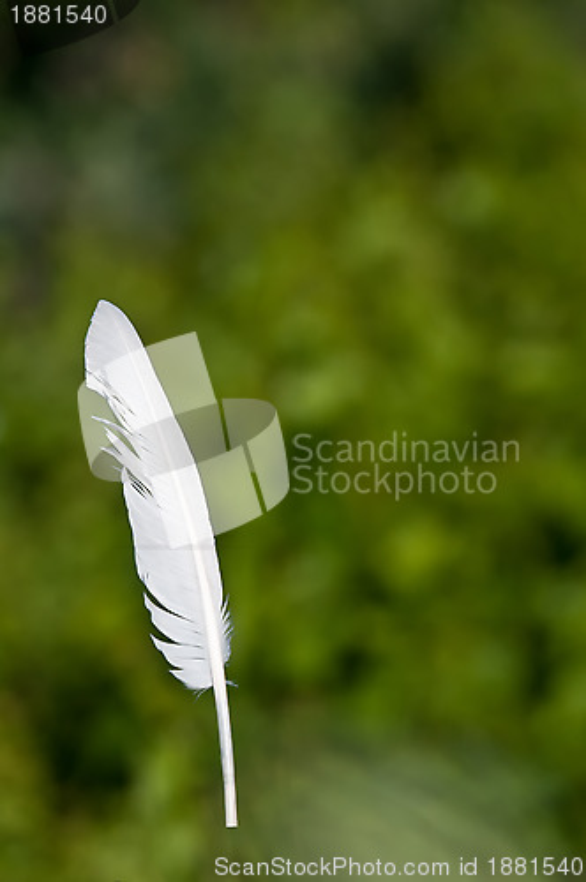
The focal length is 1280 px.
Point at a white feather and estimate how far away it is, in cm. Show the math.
Pixel: (166, 519)
Endpoints: (103, 300), (237, 822)
Apparent span = sqrt((237 - 103)^2 + (822 - 300)^2) = 539 px
Actual span: about 14.8 cm
Distance from the camera = focal length * actual span / apparent span = 1280 * 14.8 / 539 = 35.1 cm
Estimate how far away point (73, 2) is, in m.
0.398
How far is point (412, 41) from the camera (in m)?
0.476
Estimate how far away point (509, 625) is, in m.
0.414
